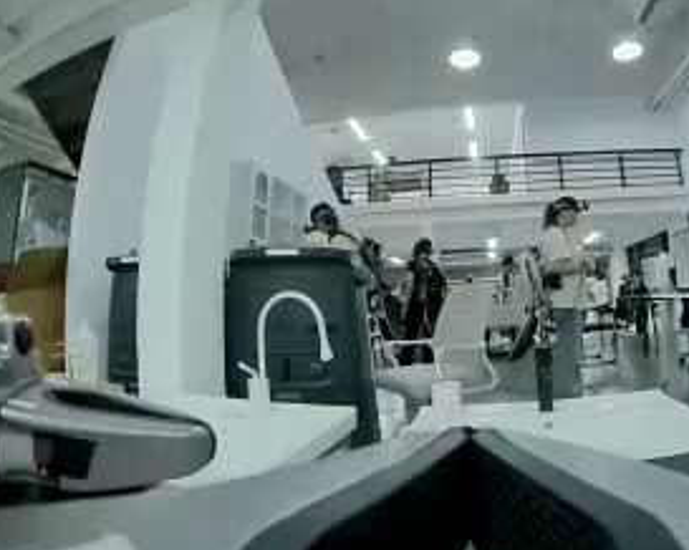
Input: How far back from the lens is the spot at pixel 634,445?
a) 4 ft
b) 2 ft
c) 1 ft
Output: b)
Input: Can you tell how far the spot at pixel 117,230 is from the camera?
a) 7 ft
b) 10 ft
Output: a)
Input: Estimate how far from the lens the spot at pixel 614,36 is.
a) 25 ft
b) 8 ft
c) 14 ft
d) 45 ft
Output: c)
Input: Compare the depth of the spot at pixel 536,23 and the spot at pixel 165,44. Which is farther?
a) the spot at pixel 165,44
b) the spot at pixel 536,23
Output: b)
Input: For this photo, is the spot at pixel 503,195 or the spot at pixel 306,281 closer to the camera?
a) the spot at pixel 503,195
b) the spot at pixel 306,281
Output: b)
Input: How far is the spot at pixel 634,445 away from the spot at pixel 614,36?
a) 46 ft
b) 97 ft
c) 22 ft
d) 203 ft
Output: c)
